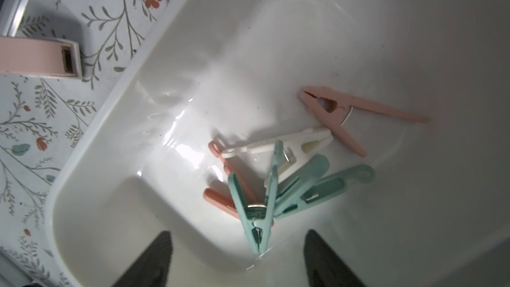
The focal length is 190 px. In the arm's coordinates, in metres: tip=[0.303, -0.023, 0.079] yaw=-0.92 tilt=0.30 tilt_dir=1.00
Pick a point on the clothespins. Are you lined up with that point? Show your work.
Clothespins: pixel (272, 187)
Where the gripper would land: (243, 198)
Error right in the picture ≈ 0.020 m
Error up in the picture ≈ 0.008 m
Picture right, in the arm's axes = (cos(yaw), sin(yaw)) = (cos(-0.92), sin(-0.92)) = (0.606, -0.796)
Picture up, in the arm's axes = (-sin(yaw), cos(yaw)) = (0.796, 0.606)
Move = error right × picture right + error up × picture up = 0.020 × (0.606, -0.796) + 0.008 × (0.796, 0.606) = (0.018, -0.011) m
Target = tip + move = (0.303, -0.023) + (0.018, -0.011) = (0.321, -0.034) m
Length of the move = √(0.018² + (-0.011)²) = 0.021 m
Lined up (within 0.02 m)? 0.021 ≥ 0.02, so no
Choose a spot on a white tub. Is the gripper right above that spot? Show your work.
White tub: pixel (260, 35)
Where the gripper would land: (243, 198)
Error right in the picture ≈ 0.010 m
Error up in the picture ≈ 0.104 m
Picture right, in the arm's axes = (cos(yaw), sin(yaw)) = (cos(-0.92), sin(-0.92)) = (0.606, -0.796)
Picture up, in the arm's axes = (-sin(yaw), cos(yaw)) = (0.796, 0.606)
Move = error right × picture right + error up × picture up = 0.010 × (0.606, -0.796) + 0.104 × (0.796, 0.606) = (0.089, 0.055) m
Target = tip + move = (0.303, -0.023) + (0.089, 0.055) = (0.392, 0.032) m
Length of the move = √(0.089² + 0.055²) = 0.105 m
Lined up (within 0.02 m)? 0.105 ≥ 0.02, so no
